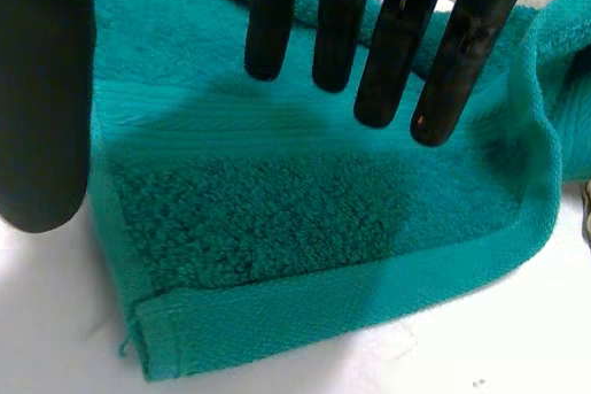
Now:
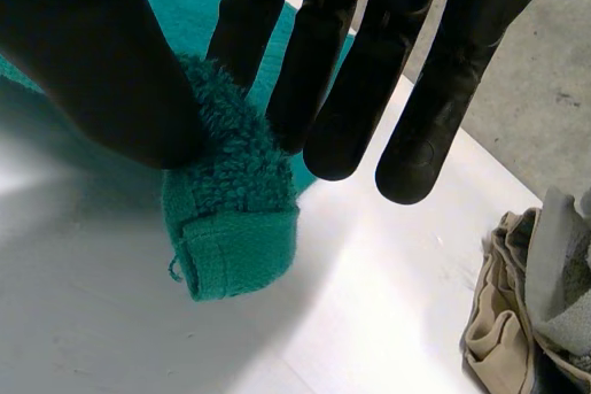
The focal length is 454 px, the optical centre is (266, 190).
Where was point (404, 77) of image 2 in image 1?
out of view
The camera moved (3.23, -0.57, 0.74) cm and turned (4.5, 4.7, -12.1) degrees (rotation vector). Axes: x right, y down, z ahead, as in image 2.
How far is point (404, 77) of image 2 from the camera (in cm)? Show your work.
Same point in image 1: out of view, so can't triangulate
Estimated depth ≈ 62.1 cm
